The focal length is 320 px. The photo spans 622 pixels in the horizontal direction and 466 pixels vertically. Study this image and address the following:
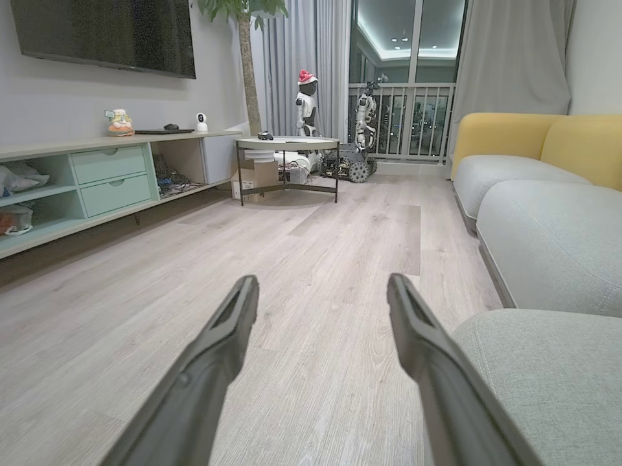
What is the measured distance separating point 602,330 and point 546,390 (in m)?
0.176

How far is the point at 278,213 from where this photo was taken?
2.275 metres

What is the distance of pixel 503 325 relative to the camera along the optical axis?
465mm

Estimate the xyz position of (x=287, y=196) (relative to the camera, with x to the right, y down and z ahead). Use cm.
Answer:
(-19.3, -31.0, 278.3)

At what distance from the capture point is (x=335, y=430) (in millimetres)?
692

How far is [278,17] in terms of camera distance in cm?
353.4

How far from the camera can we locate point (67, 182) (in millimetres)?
1466

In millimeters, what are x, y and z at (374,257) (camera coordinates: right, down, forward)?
(307, 119, 1568)

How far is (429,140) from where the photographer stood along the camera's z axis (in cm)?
386.5

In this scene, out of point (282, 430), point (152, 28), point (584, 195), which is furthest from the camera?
point (152, 28)

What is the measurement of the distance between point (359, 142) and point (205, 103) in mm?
1537

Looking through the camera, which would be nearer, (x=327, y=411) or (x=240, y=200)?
(x=327, y=411)

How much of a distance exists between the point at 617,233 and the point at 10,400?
156.4cm

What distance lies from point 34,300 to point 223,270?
2.276 ft

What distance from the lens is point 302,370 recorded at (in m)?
0.865

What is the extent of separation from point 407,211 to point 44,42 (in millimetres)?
2208

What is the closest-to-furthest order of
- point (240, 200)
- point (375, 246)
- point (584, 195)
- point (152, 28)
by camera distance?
point (584, 195)
point (375, 246)
point (152, 28)
point (240, 200)

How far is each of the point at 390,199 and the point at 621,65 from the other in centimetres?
182.2

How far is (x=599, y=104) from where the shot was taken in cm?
234.5

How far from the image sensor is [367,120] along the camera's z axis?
337.2 centimetres

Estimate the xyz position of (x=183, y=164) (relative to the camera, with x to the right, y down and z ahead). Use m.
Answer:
(-0.913, -0.493, 2.344)

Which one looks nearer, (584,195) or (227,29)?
(584,195)
